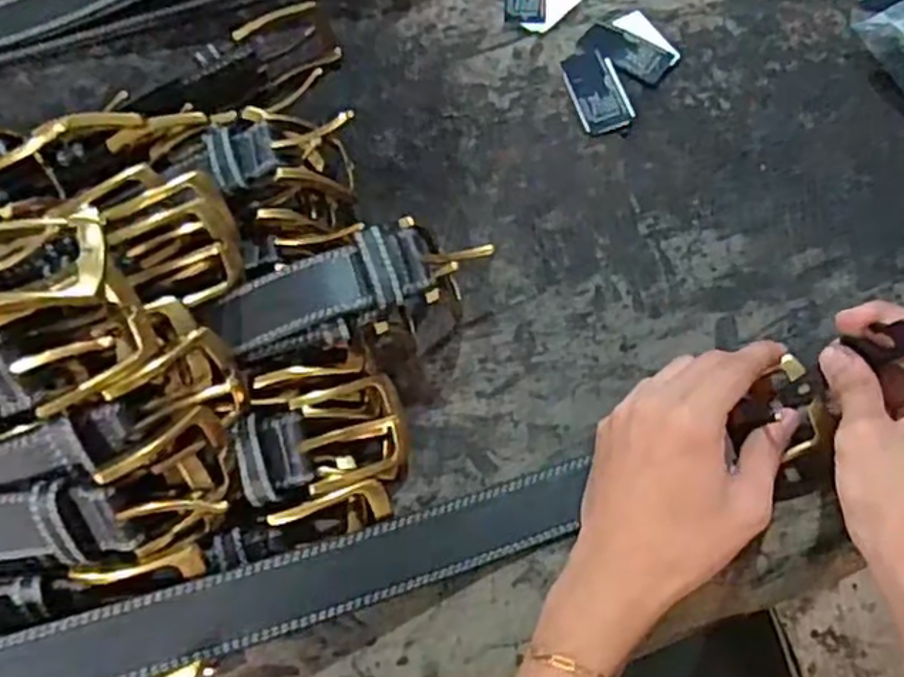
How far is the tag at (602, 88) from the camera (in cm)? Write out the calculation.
Opposite edges: (580, 52), (613, 132)
Physical size ≈ 5.5 cm
Apparent size = √((613 − 580)² + (132 − 52)²) = 87 px
Focal length ≈ 840 px
Distance = focal length × physical size ÷ apparent size = 840 × 5.5 ÷ 87 = 53.1 cm
